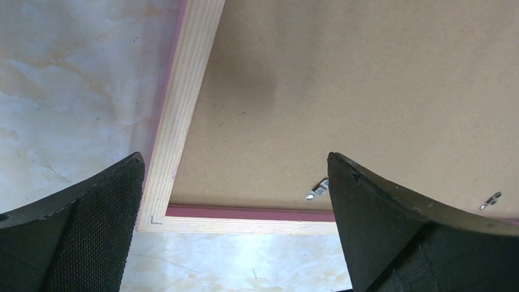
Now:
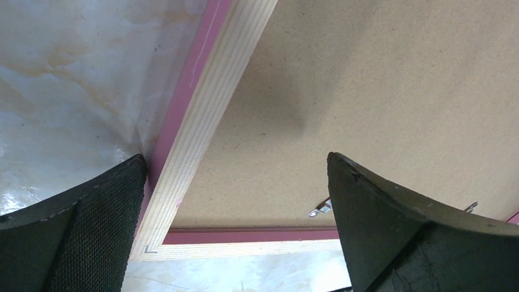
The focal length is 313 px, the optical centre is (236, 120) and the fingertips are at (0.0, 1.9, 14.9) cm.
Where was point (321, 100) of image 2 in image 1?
[292, 80]
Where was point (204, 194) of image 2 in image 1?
[198, 171]
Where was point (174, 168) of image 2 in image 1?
[164, 141]
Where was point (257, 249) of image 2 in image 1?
[258, 227]
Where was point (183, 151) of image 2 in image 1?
[170, 125]
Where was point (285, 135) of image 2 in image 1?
[265, 114]
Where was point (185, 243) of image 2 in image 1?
[187, 217]
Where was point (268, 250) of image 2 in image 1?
[269, 229]
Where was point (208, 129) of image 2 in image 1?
[189, 105]
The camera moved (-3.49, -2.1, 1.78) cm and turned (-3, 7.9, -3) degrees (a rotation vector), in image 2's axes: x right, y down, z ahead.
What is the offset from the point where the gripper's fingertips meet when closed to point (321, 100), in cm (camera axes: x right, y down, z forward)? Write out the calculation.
Same point in image 1: (292, 80)
Lens distortion: small
Without the rotation = (292, 80) rotated by (3, -7.9, 3) degrees = (251, 66)
Parallax in x = 251 − 321 = -70 px
Pixels from centre = 251 − 236 = 15 px
Depth = (focal length × move right − pixels from centre × move ahead) / parallax = (313 × (-3.49) − 15 × 1.78) / (-70) = (-1092.37 − 26.7) / (-70) = -1119.07 / (-70) = 16.0 cm
Right of the camera = (x − centre x) × depth / focal length = (321 − 236) × 16.0 / 313 = 4.3 cm
Down from the camera = (y − centre y) × depth / focal length = (100 − 120) × 16.0 / 313 = -1.0 cm
From the fingertips = (right, down, depth) − fingertips = (4.3, -1.0, 16.0) − (0.0, 1.9, 14.9) = (4.3, -2.9, 1.1) cm
If I closed now, would that point be between the fingertips? no
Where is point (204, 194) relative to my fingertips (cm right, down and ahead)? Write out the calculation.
Same point in image 1: (198, 171)
Lens distortion: small
Without the rotation = (198, 171) rotated by (3, -7.9, 3) degrees = (151, 152)
Parallax in x = 151 − 204 = -53 px
Pixels from centre = 151 − 236 = -85 px
Depth = (focal length × move right − pixels from centre × move ahead) / parallax = (313 × (-3.49) − (-85) × 1.78) / (-53) = (-1092.37 − (-151.3)) / (-53) = -941.07 / (-53) = 17.8 cm
Right of the camera = (x − centre x) × depth / focal length = (204 − 236) × 17.8 / 313 = -1.8 cm
Down from the camera = (y − centre y) × depth / focal length = (194 − 120) × 17.8 / 313 = 4.2 cm
From the fingertips = (right, down, depth) − fingertips = (-1.8, 4.2, 17.8) − (0.0, 1.9, 14.9) = (-1.8, 2.3, 2.9) cm
If I closed now, would that point be between the fingertips? no
